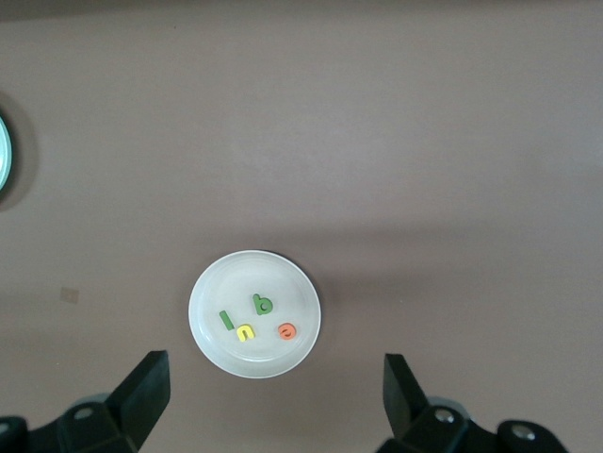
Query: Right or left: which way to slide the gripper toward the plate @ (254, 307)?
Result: The answer is left.
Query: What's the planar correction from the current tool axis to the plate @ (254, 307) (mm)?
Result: Move 61 millimeters left and 108 millimeters down.
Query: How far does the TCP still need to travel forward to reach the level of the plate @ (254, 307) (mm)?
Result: The plate @ (254, 307) is 389 millimeters ahead.
